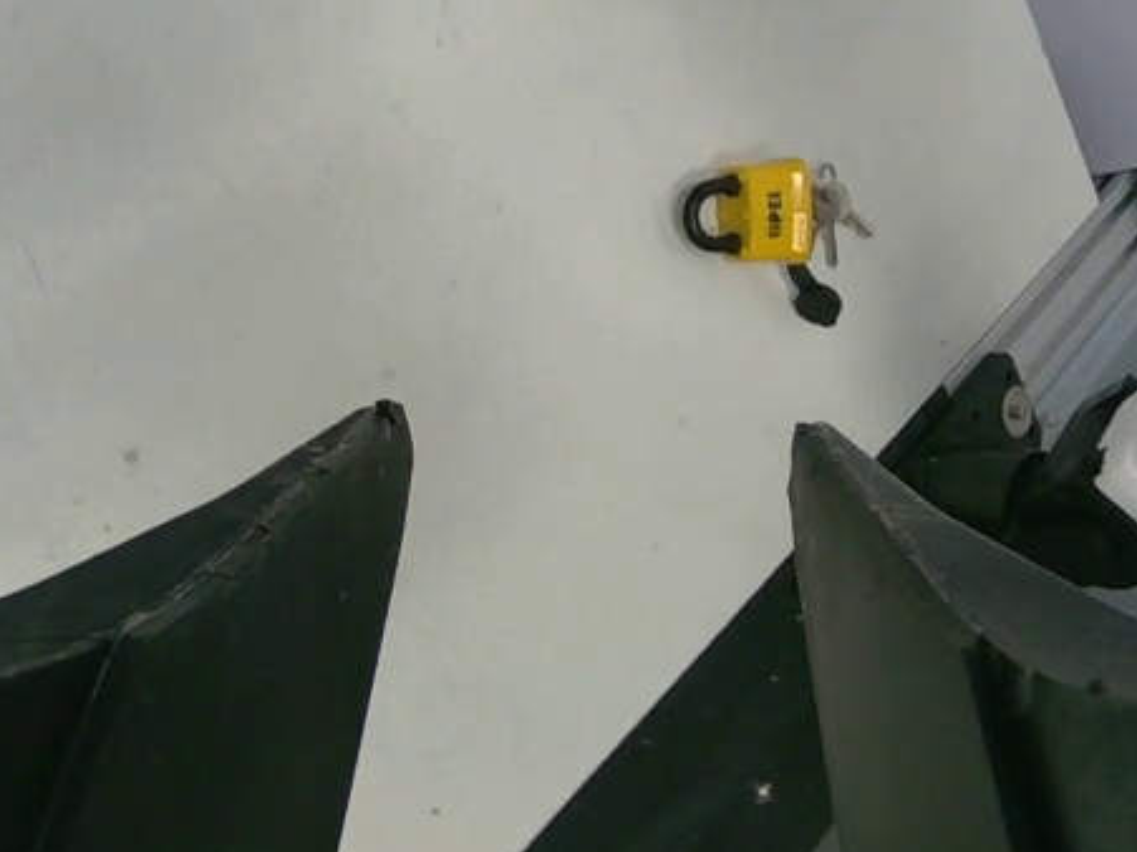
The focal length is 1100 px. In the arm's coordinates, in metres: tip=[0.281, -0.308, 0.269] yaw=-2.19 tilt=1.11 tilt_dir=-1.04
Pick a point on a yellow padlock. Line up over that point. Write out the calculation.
Yellow padlock: pixel (760, 197)
Going straight down, the gripper lands at: (112, 408)
Offset right in the image ~ 0.263 m
Offset up in the image ~ 0.095 m
Image right, in the arm's axes = (cos(yaw), sin(yaw)) = (cos(-2.19), sin(-2.19)) = (-0.580, -0.814)
Image up, in the arm's axes = (-sin(yaw), cos(yaw)) = (0.814, -0.580)
Move = offset right * image right + offset up * image up = 0.263 * (-0.580, -0.814) + 0.095 * (0.814, -0.580) = (-0.075, -0.269) m
Goal = tip + move = (0.281, -0.308) + (-0.075, -0.269) = (0.206, -0.577) m
Distance to move = sqrt((-0.075)**2 + (-0.269)**2) = 0.279 m
Lined up before the move (within 0.02 m)? 0.279 >= 0.02, so no
